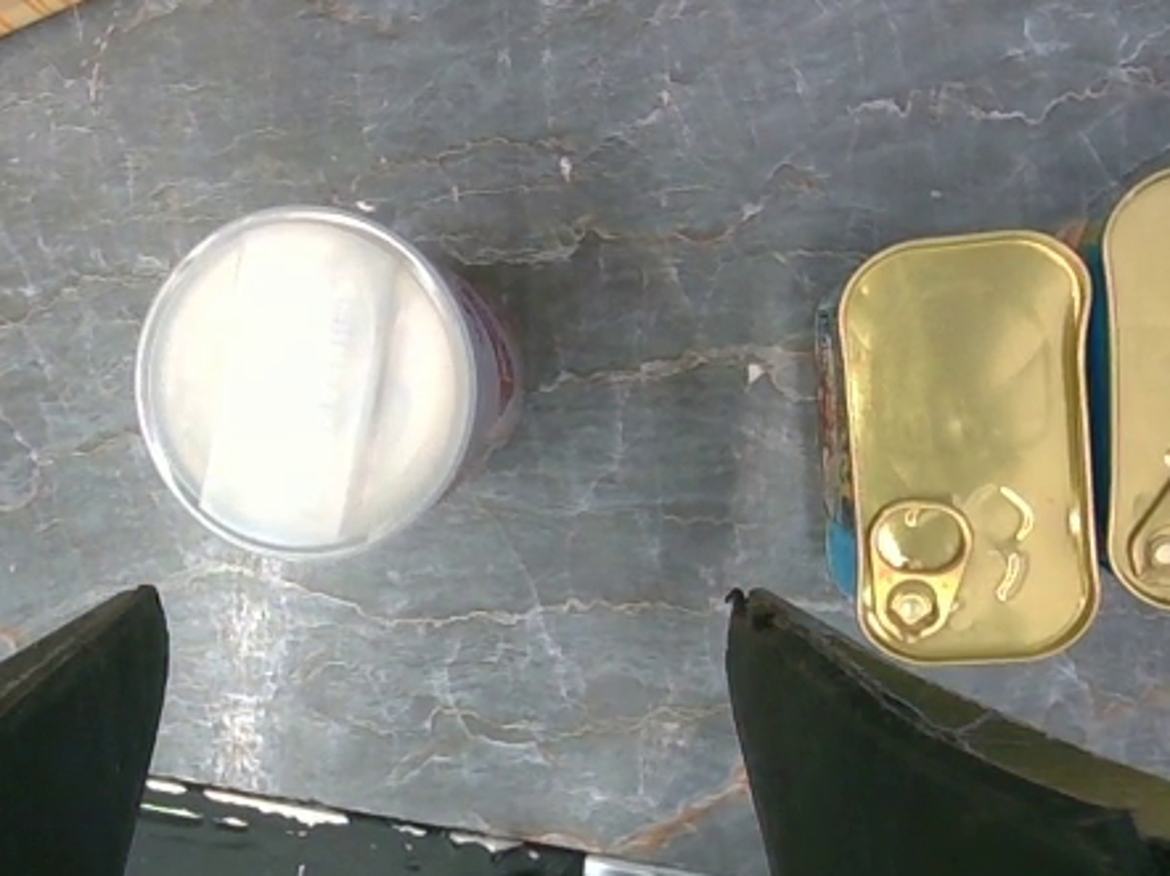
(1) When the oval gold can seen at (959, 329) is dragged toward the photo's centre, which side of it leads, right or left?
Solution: left
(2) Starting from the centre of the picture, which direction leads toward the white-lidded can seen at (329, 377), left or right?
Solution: left
